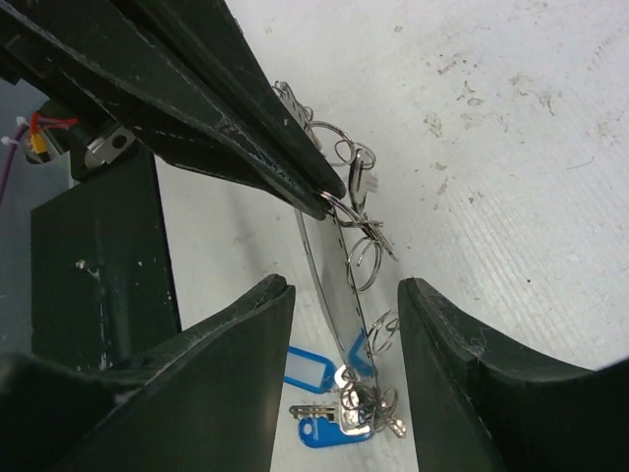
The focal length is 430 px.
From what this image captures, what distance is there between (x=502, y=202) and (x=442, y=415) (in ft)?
0.701

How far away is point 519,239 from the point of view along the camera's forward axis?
0.248 metres

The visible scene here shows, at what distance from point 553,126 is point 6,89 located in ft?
1.906

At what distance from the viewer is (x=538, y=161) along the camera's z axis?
0.260 meters

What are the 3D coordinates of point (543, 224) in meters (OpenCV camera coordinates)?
(0.138, -0.007, 0.245)

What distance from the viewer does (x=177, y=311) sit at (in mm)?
326

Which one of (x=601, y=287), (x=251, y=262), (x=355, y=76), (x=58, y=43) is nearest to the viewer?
(x=58, y=43)

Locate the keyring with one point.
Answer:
[329,279]

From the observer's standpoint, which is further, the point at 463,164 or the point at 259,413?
the point at 463,164

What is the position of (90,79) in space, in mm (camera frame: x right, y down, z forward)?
(-71, -50, 141)

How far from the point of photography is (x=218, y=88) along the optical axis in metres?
0.133

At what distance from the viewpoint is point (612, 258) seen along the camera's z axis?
8.82 inches

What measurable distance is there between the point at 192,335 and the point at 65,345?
314 millimetres

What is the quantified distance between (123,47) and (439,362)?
11.5 centimetres

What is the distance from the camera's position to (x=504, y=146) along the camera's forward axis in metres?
0.272

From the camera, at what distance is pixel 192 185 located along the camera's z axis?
0.365 meters

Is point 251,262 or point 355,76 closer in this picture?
point 251,262

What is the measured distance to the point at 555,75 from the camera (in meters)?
0.276
